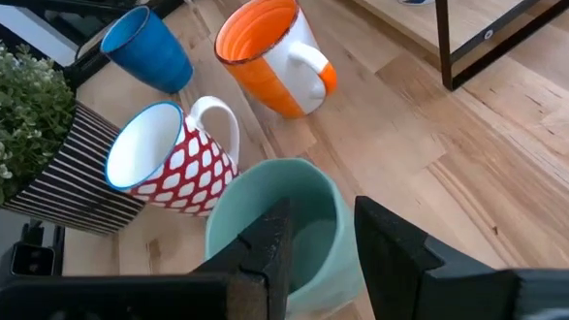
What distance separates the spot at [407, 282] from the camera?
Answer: It's roughly 6.5 centimeters from the lens.
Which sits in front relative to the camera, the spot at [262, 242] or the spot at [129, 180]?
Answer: The spot at [262, 242] is the nearer one.
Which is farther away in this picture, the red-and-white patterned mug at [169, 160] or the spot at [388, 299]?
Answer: Farther: the red-and-white patterned mug at [169, 160]
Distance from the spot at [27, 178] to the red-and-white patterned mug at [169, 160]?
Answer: About 16.2 centimeters apart.
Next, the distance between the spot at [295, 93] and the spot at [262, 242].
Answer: Just about 23.8 centimeters.
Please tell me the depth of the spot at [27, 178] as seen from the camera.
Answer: Estimated at 29.7 centimeters.
